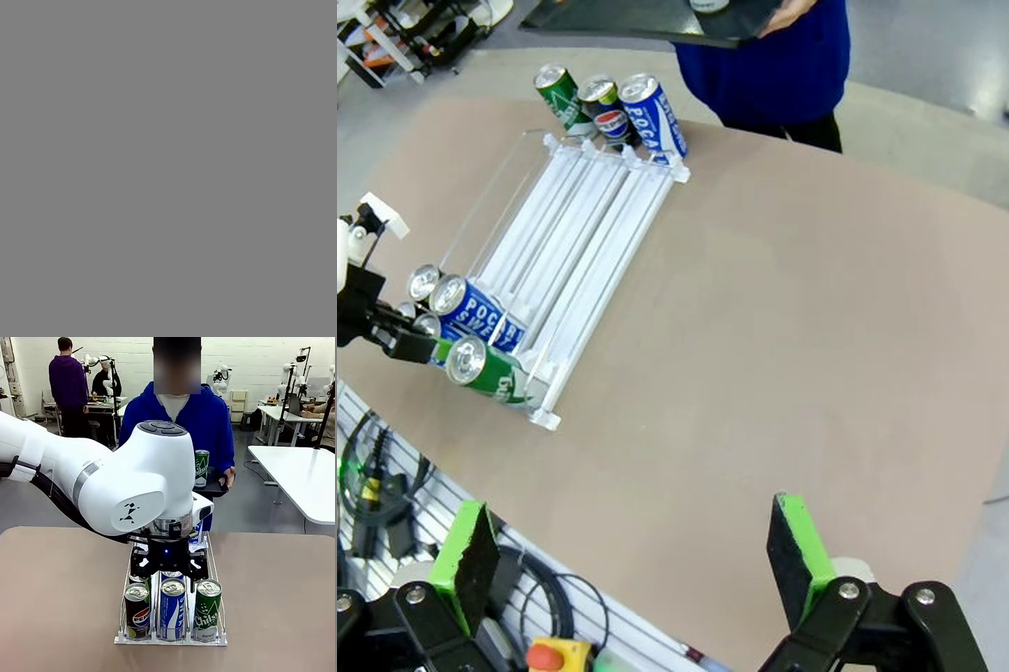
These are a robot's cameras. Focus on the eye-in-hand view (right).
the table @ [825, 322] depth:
54.2 cm
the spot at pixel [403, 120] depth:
255.5 cm
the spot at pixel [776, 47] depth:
71.8 cm
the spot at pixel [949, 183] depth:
148.3 cm
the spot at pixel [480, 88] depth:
239.6 cm
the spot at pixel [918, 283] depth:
52.5 cm
